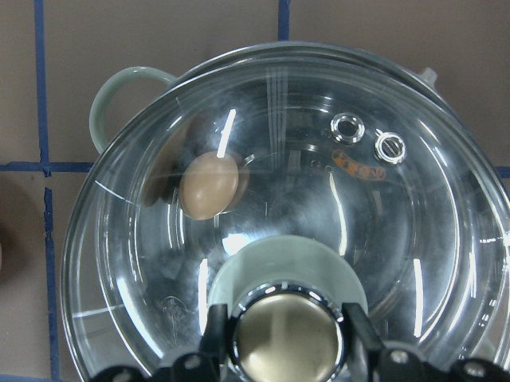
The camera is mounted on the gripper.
Query: Measure the width of the egg seen at (208, 187) from the image. Use inches.
Result: A gripper closing on the egg seen at (208, 187) needs an opening of about 1.6 inches.
Query: Estimate the camera's range to the egg seen at (208, 187). Use inches.
Result: The estimated depth of the egg seen at (208, 187) from the camera is 10.8 inches.
Query: Distance of the lid seen at (330, 151) from the lens (inches)?
Result: Looking through the camera, the lid seen at (330, 151) is about 10.7 inches away.
